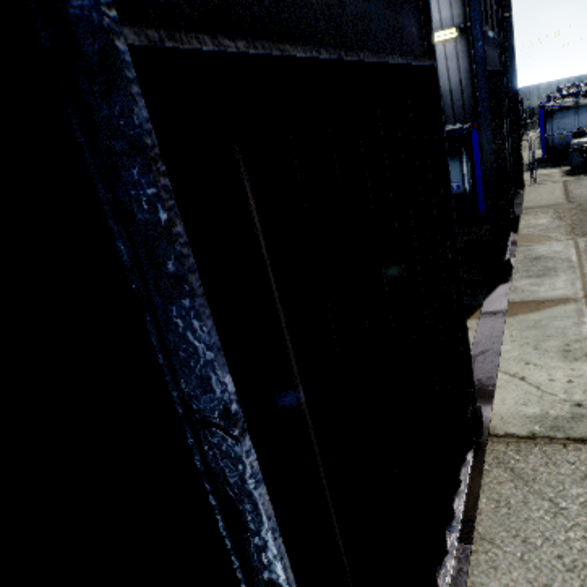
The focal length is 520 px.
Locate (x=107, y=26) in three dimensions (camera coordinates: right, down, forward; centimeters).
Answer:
(-44, -64, 135)

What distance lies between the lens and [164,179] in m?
1.48

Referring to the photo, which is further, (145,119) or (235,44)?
(235,44)

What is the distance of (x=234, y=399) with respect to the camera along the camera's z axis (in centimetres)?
168

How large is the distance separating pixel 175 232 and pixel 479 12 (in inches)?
407

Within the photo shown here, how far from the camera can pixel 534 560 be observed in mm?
4450

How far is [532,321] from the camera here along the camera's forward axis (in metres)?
9.03

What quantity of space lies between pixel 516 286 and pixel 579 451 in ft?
18.9

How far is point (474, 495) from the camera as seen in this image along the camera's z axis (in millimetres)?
5343

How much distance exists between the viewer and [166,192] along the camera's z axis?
148 centimetres

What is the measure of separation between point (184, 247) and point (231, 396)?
493mm

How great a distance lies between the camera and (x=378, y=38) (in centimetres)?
371

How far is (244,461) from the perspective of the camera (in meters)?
1.73

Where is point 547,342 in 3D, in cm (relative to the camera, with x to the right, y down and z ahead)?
(421, 83, 818)

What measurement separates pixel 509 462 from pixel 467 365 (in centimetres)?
124

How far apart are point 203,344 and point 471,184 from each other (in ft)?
56.2

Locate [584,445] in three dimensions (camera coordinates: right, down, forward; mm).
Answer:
(3433, 1795, 5694)

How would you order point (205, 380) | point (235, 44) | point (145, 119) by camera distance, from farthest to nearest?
1. point (235, 44)
2. point (205, 380)
3. point (145, 119)

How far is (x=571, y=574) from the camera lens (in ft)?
13.8

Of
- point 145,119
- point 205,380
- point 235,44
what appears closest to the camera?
point 145,119

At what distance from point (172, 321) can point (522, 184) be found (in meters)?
21.2
